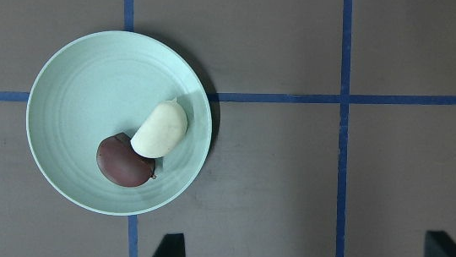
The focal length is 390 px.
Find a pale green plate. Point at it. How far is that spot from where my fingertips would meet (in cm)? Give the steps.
Where the fingertips would meet: pixel (301, 241), depth ≈ 16.0 cm
Pale green plate: pixel (97, 89), depth ≈ 44.1 cm
Ahead = object depth - fingertip depth = 44.1 - 16.0 = 28.1 cm
Right of the fingertips ≈ -21.0 cm
Down from the fingertips ≈ -7.0 cm
Total distance = √(ahead² + right² + down²) = √(28.1² + (-21.0)² + (-7.0)²) = 35.8 cm
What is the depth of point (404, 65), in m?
0.440
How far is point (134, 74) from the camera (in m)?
0.440
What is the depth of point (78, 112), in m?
0.442
